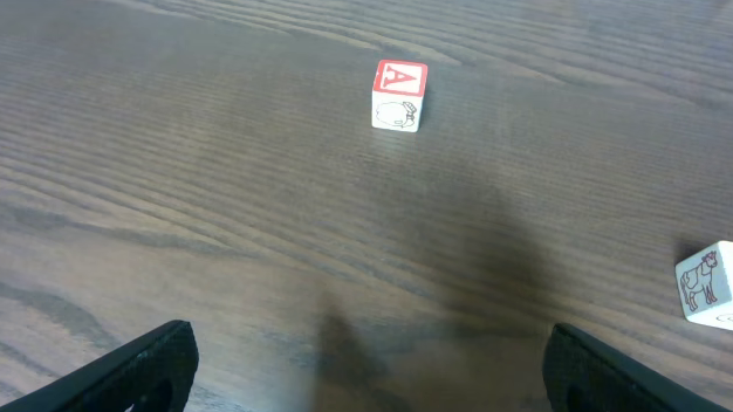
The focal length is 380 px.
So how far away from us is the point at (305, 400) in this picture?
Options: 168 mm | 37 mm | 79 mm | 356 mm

168 mm

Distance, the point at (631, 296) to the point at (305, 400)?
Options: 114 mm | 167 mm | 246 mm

167 mm

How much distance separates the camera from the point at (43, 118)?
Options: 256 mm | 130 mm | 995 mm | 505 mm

256 mm

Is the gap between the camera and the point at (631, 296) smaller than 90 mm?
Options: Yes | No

No

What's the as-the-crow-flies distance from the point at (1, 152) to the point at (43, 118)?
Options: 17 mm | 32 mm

32 mm

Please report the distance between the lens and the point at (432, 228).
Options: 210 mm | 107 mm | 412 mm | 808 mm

210 mm

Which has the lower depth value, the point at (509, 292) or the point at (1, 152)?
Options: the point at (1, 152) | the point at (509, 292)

the point at (509, 292)

